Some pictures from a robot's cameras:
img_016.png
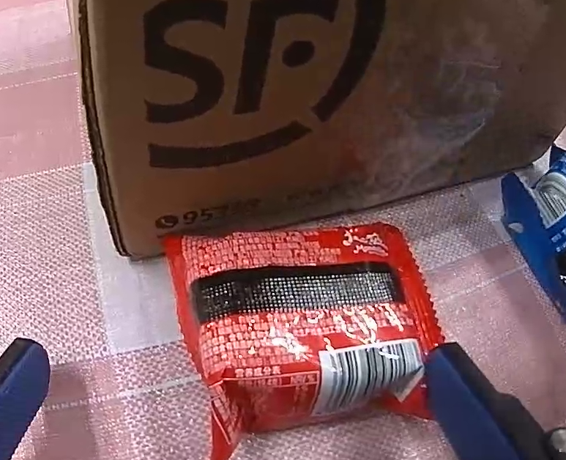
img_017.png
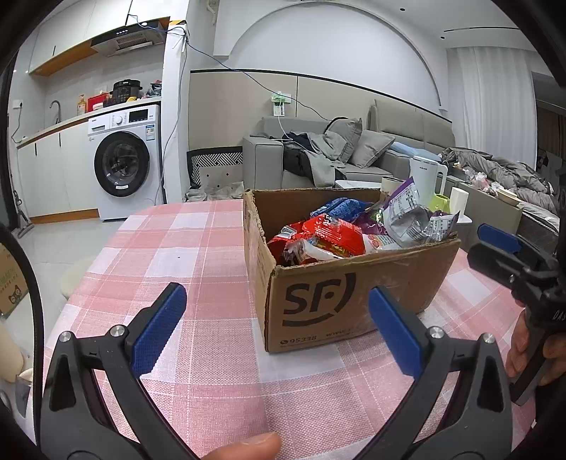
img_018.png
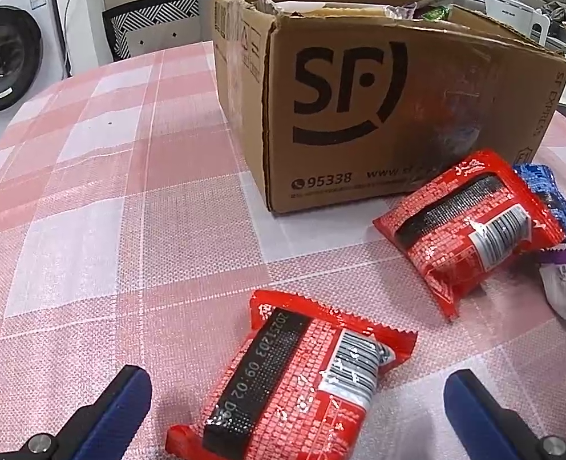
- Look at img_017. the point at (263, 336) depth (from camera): 226 millimeters
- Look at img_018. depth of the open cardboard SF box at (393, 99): 194 millimeters
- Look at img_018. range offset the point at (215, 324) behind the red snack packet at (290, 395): 73 millimeters
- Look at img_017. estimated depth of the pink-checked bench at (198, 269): 369 millimeters
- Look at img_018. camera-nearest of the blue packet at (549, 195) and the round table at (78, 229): The blue packet
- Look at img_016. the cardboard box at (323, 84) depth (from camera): 126 millimeters
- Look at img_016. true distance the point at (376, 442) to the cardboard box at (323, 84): 127 millimeters
